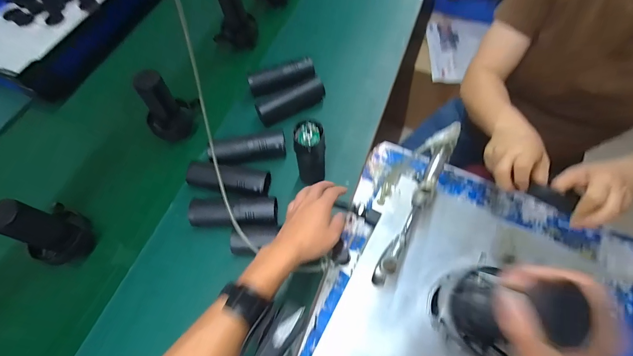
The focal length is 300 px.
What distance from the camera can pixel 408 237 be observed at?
0.44 metres

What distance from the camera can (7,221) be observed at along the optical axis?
457 millimetres

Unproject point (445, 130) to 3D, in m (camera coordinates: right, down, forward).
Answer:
(0.181, -0.067, 0.425)

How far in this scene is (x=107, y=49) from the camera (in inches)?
36.23

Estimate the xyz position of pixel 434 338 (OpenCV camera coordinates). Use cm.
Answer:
(15.0, 20.4, 38.2)

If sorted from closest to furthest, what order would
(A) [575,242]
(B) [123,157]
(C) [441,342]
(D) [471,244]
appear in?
(C) [441,342] < (D) [471,244] < (A) [575,242] < (B) [123,157]

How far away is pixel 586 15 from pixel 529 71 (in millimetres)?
114

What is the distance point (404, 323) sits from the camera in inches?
15.54

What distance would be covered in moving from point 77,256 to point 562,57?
97.3 cm

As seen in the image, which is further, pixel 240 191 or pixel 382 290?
pixel 240 191

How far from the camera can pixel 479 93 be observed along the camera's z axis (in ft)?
1.92

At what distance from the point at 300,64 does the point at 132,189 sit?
19.62 inches

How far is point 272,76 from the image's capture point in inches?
28.08

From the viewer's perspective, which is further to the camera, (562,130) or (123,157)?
(123,157)

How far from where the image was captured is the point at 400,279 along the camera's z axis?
417 millimetres

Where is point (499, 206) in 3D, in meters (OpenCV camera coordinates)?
(0.380, 0.060, 0.630)

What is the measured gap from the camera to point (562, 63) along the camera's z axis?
0.56 meters

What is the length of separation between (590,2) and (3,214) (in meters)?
1.00

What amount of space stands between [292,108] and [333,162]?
170 millimetres

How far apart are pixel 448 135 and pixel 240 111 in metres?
0.52

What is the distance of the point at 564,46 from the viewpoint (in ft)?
1.80

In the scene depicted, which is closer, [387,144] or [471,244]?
[471,244]

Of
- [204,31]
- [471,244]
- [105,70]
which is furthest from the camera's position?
[204,31]
